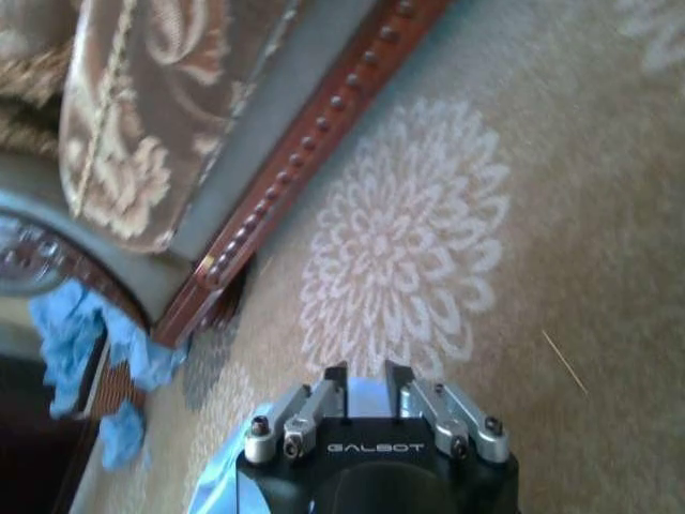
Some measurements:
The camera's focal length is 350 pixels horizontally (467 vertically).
**Find the distance between point (221,86) and the camera. In inches, please. Roughly is fine. Answer in a sentence.**
It's roughly 19 inches from the lens.

**What's the camera depth reading for point (221,307) in inches? Roughly is fine. Answer in a sentence.**
It's 38 inches away.

**In three-dimensional space, how far apart are point (221,86) and point (80,345) in inches? Roughly is fine. Tell me briefly.**
Around 47 inches.

**So is point (587,97) further from the camera than 7.5 inches, would you say? Write 1 for yes and 0 for no.**
1

**Find the distance between point (80,345) and the camera. In inches, please. Roughly is fine. Tell me briefly.**
Roughly 50 inches.

**Estimate the depth separation of point (521,221) relative to point (653,369). In inches, please. Roughly is fine. Answer in a sentence.**
My estimate is 5 inches.

